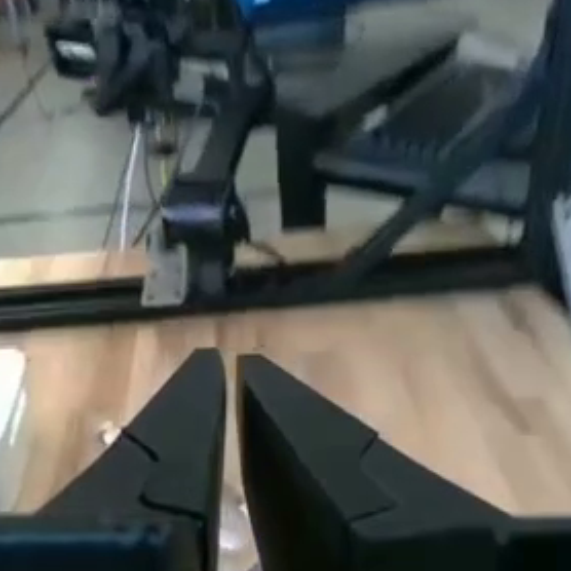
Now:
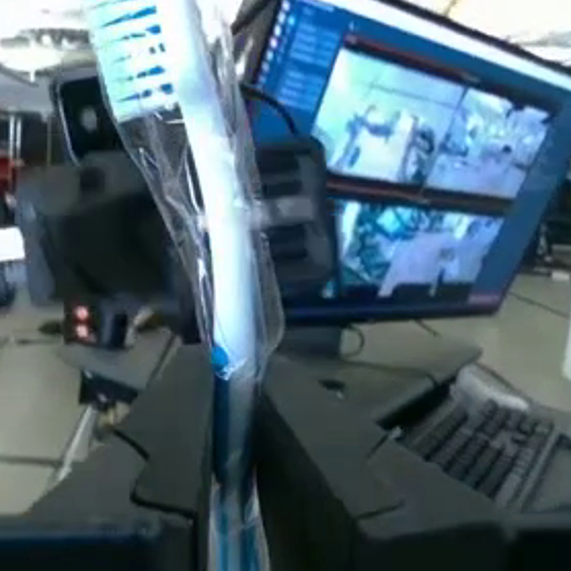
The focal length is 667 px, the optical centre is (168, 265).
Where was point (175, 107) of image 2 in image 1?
out of view
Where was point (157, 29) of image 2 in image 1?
out of view
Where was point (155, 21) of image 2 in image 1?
out of view
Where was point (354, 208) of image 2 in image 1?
out of view
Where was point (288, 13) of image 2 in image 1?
out of view
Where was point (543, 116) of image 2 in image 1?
out of view
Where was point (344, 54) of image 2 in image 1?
out of view
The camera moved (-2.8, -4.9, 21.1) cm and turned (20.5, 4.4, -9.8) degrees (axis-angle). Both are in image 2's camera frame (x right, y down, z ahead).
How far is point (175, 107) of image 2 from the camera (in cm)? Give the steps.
Match in image 1: out of view, so can't triangulate
Depth by eye ≈ 10.1 cm
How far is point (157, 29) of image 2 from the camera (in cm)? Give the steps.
Match in image 1: out of view, so can't triangulate
Depth by eye ≈ 9.9 cm
